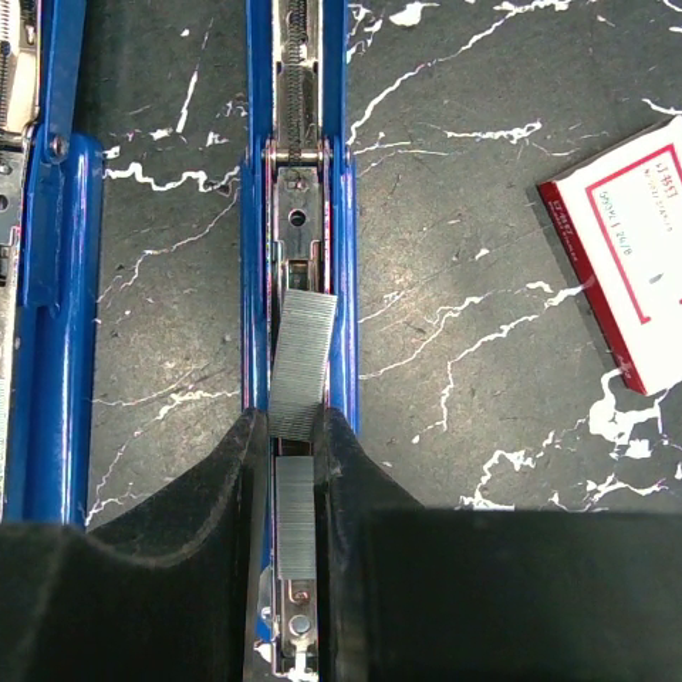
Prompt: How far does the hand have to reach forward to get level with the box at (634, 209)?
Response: Roughly 5.3 cm.

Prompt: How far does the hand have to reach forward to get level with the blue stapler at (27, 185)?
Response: Roughly 4.5 cm.

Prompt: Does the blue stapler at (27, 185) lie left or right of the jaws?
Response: Easy: left.

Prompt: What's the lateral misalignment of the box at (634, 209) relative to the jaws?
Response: 9.4 cm right, approximately.

